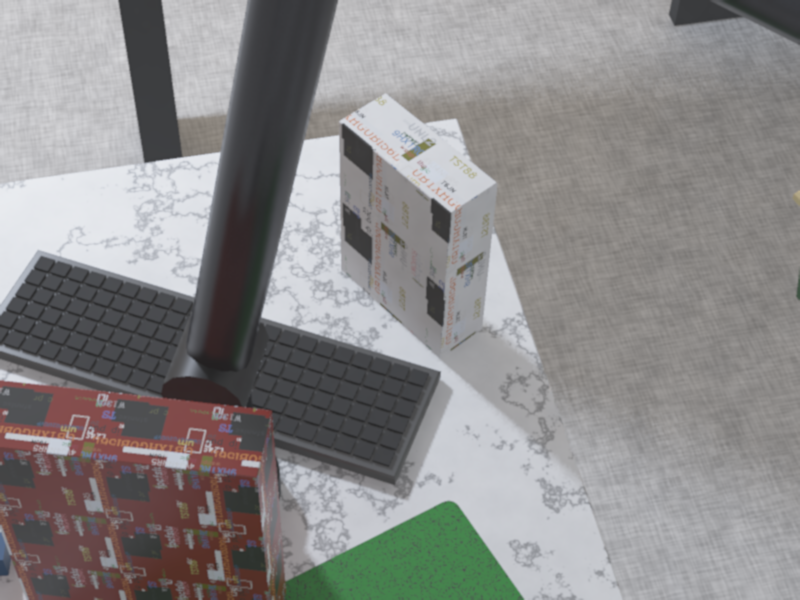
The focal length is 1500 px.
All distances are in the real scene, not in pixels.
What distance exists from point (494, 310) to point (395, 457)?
21.0 cm

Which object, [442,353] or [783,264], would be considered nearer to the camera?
[442,353]

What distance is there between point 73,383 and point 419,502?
35.5 cm

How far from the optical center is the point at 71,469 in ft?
3.514

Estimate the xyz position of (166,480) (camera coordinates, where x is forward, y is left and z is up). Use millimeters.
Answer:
(1067, 166, -129)

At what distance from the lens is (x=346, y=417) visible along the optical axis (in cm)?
140.1

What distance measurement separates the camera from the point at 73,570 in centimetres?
119.3

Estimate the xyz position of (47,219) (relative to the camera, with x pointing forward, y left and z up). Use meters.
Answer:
(1.566, 0.369, 0.084)

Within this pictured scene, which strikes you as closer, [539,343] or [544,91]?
[539,343]

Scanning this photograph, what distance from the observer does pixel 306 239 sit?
1556mm

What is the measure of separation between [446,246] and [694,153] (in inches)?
59.40

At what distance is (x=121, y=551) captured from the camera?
3.800 ft

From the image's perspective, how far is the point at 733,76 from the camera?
2872 mm

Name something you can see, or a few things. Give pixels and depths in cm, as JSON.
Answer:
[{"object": "box", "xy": [415, 223], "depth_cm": 135.5}]

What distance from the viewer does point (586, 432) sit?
235.2 cm

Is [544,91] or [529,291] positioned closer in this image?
[529,291]

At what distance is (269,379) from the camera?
1423 mm

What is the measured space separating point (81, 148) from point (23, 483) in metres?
1.698
